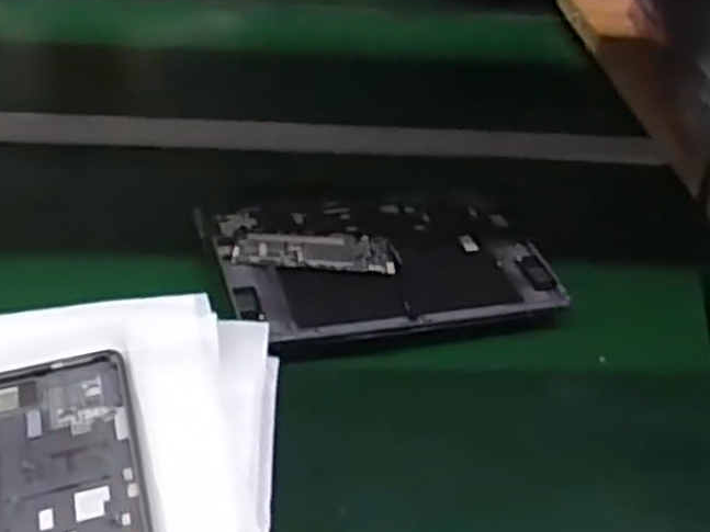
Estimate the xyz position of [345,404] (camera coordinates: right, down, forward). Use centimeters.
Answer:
(-0.7, 9.1, 55.4)

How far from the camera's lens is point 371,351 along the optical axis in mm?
585

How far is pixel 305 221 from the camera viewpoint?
69.2 cm

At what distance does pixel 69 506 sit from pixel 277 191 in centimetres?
41.9

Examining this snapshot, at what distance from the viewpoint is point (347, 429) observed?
0.542m

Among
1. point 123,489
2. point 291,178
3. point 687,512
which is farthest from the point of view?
point 291,178

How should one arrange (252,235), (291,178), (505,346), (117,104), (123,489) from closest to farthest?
1. (123,489)
2. (505,346)
3. (252,235)
4. (291,178)
5. (117,104)

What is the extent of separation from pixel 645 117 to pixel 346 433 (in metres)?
0.602

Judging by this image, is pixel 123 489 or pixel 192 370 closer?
pixel 123 489

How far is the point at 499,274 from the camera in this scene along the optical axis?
672 mm

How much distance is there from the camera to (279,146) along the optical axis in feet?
2.806

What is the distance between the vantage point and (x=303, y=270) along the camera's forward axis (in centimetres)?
64.0

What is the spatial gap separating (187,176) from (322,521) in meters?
0.340

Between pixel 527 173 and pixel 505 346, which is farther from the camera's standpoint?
pixel 527 173

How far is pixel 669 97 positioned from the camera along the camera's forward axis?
92.5 centimetres

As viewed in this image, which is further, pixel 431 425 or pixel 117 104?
pixel 117 104

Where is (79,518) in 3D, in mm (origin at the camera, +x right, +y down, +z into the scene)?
(-117, 107, 349)

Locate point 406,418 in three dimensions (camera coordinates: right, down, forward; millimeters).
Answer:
(33, 100, 554)

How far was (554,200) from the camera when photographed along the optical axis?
84.8cm

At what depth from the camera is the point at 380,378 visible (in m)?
0.568

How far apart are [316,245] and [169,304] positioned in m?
0.227

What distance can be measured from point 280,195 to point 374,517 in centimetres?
31.4

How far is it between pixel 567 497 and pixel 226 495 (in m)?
0.262
